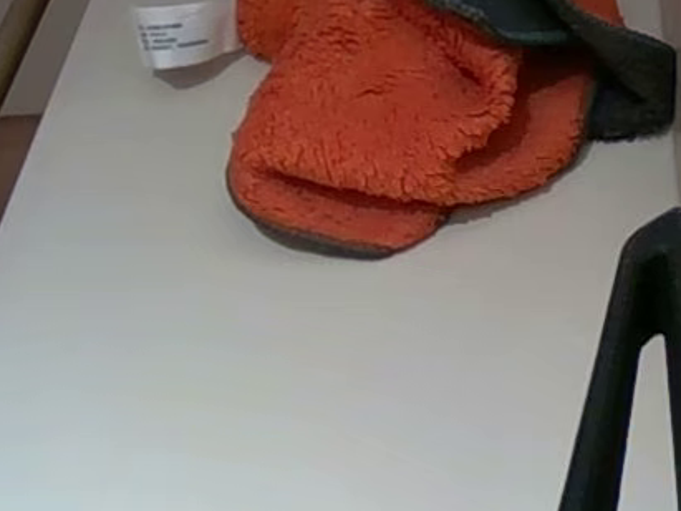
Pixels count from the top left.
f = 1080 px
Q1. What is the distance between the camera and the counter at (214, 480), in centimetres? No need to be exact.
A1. Roughly 30 centimetres.

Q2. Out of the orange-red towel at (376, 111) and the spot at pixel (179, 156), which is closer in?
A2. Looks like the orange-red towel at (376, 111).

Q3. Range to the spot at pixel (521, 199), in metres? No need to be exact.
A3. 0.34 metres from the camera.

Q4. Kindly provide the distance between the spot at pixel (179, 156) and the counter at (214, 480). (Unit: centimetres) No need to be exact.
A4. It comes to 13 centimetres.

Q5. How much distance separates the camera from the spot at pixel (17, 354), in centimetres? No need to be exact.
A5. Around 35 centimetres.

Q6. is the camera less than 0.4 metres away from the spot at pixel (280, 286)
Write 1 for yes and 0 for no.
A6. 1

